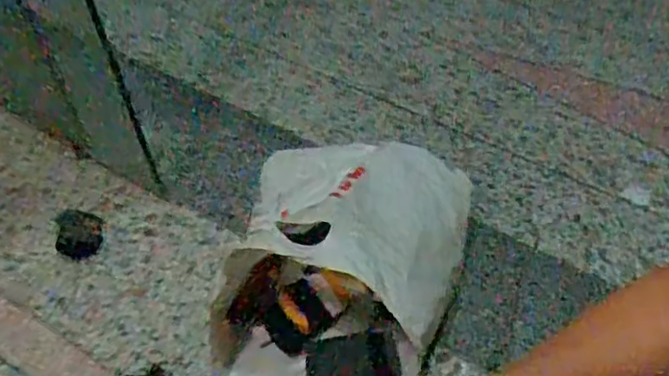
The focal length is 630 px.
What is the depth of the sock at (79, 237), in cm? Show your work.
Endpoints: (79, 209), (79, 260)
True span ~ 8.8 cm
Apparent span = 260 - 209 = 51 px
Distance from the camera = focal length * true span / apparent span = 630 * 8.8 / 51 = 108.7 cm
